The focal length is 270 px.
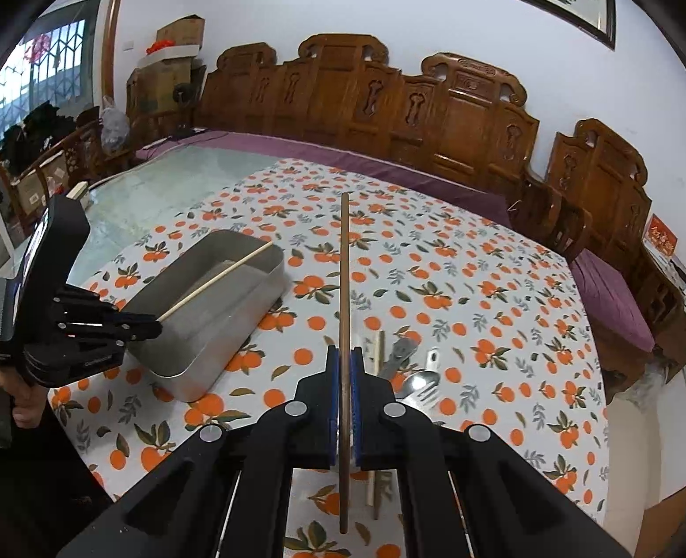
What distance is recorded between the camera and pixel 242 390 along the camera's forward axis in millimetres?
240

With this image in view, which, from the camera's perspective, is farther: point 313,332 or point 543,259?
point 543,259

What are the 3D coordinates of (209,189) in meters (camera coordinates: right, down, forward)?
(-0.316, -0.214, 0.565)

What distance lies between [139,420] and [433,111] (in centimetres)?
142.5

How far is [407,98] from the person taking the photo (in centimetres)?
108.1

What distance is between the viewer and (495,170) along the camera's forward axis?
1047mm

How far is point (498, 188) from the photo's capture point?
1.069 meters

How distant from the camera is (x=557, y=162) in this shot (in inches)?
35.37

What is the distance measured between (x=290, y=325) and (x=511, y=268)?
1.418ft

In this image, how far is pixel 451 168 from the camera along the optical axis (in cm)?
113.0

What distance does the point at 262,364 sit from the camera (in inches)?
10.47

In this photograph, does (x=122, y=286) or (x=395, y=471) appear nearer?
(x=395, y=471)

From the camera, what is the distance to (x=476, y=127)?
1.009m

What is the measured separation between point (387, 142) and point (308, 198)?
86.4 centimetres

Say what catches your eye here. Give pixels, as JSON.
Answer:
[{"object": "pale chopstick", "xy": [217, 278]}, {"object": "tray", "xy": [222, 326]}, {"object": "dark brown chopstick", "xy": [344, 273]}]

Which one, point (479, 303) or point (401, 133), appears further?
point (401, 133)

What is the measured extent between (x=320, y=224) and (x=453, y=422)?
0.378m

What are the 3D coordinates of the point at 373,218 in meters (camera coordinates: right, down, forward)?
(0.059, -0.118, 0.523)
